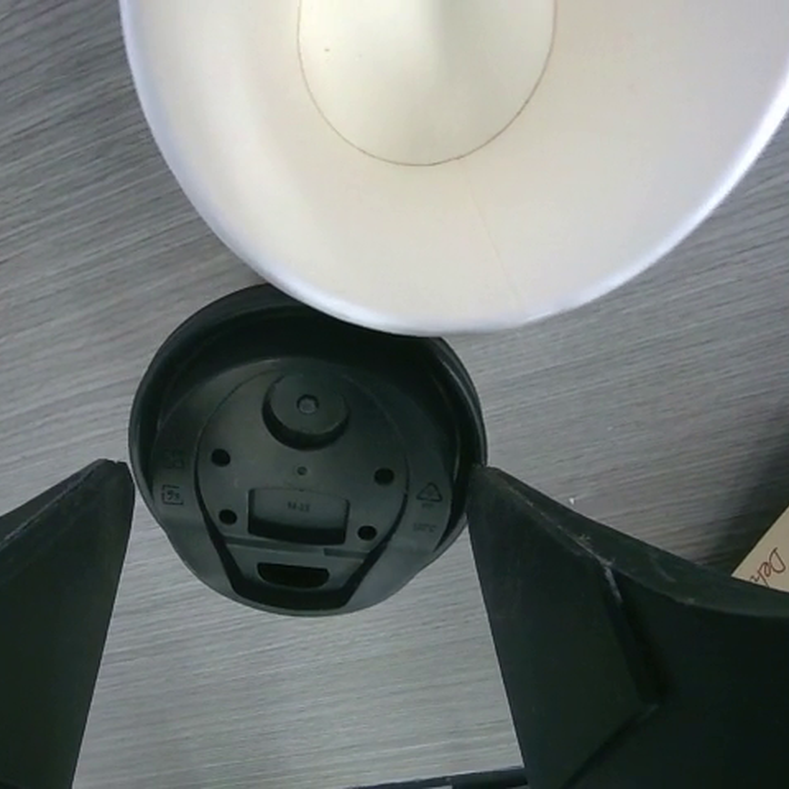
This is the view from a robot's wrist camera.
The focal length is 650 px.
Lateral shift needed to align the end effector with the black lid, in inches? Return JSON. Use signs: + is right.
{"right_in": 0.1}
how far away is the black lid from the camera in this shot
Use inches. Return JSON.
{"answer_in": 5.6}
